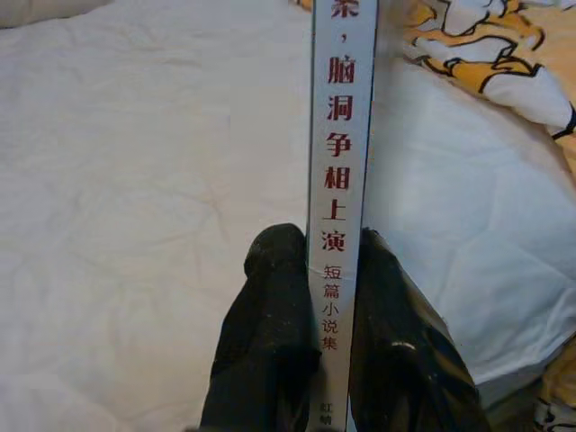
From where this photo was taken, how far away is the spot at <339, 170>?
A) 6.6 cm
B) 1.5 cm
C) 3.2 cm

A

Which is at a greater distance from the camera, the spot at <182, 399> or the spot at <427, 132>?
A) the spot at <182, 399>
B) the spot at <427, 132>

B

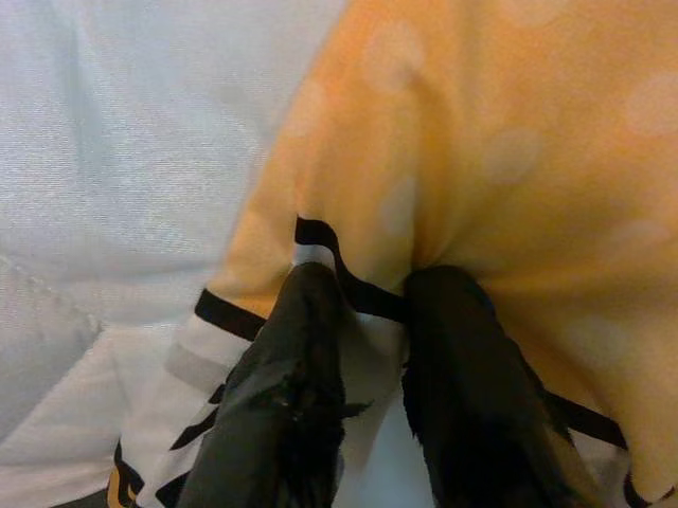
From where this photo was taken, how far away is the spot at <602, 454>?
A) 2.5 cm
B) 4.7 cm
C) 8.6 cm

C

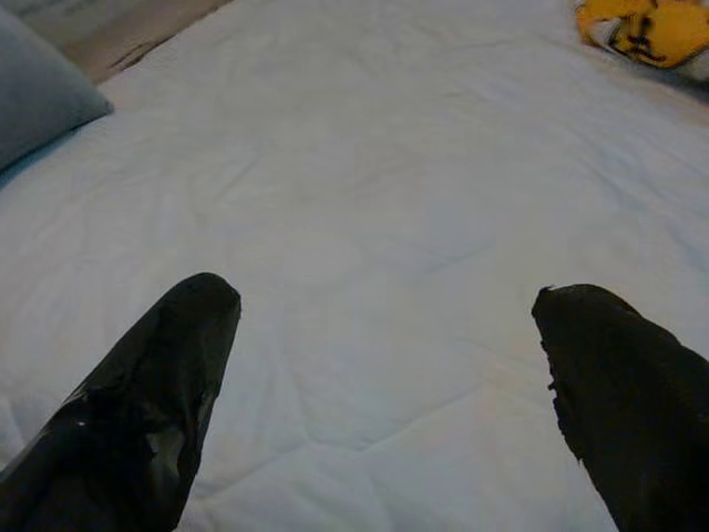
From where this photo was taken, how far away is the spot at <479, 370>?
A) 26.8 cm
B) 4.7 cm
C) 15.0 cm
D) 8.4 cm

A

